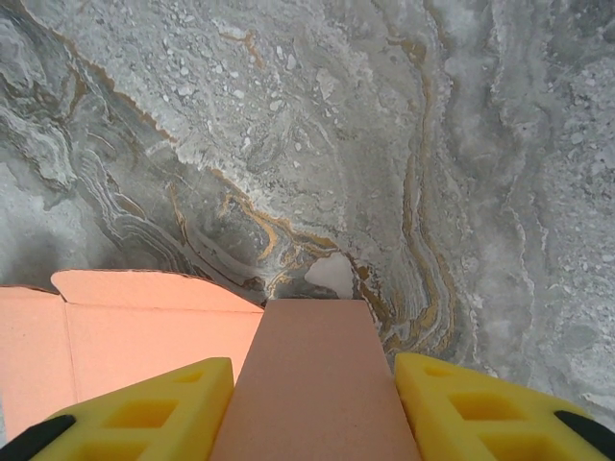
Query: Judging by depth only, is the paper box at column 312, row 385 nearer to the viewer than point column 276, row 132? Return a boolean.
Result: True
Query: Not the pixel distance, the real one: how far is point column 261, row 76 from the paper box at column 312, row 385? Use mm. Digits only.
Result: 115
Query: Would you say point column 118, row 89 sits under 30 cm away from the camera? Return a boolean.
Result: True
